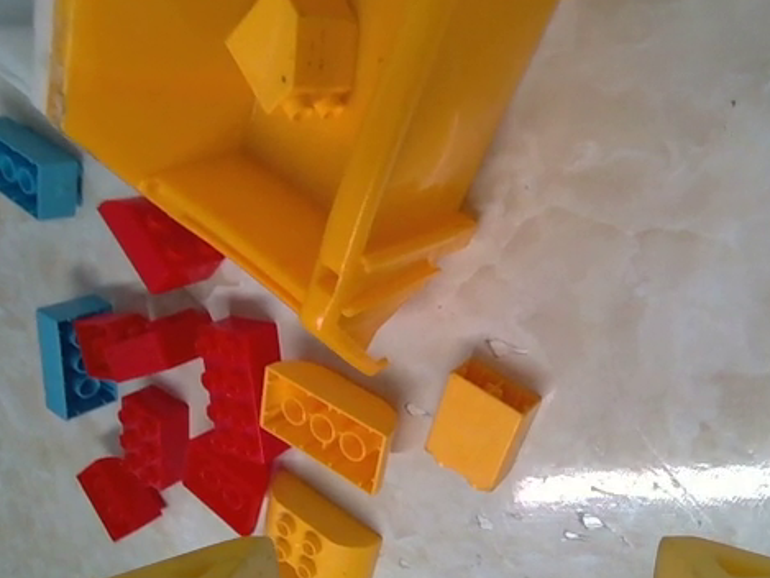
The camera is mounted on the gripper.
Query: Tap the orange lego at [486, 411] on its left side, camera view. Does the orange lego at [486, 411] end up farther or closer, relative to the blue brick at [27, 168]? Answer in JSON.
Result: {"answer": "farther"}
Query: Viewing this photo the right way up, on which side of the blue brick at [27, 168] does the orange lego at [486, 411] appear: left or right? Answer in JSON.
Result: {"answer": "right"}
